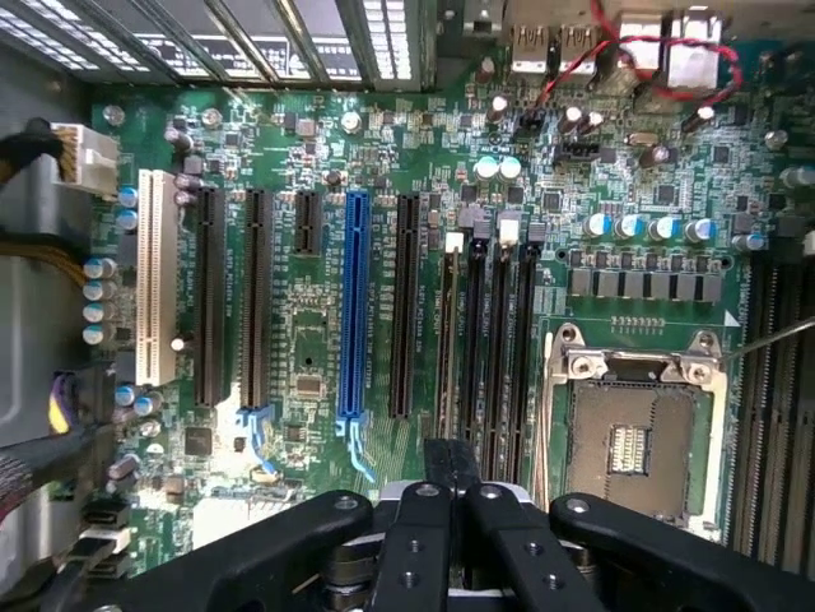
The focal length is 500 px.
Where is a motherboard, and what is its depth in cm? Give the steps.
Pixel: (340, 279)
Edges: (90, 322), (750, 287)
Span in the image = √((750 − 90)² + (322 − 287)²) = 661 px
Physical span ≈ 27.0 cm
Distance = focal length × physical span ÷ span in the image = 500 × 27.0 ÷ 661 = 20.4 cm
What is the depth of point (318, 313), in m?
0.208
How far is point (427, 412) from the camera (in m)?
0.209
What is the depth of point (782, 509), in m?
0.206
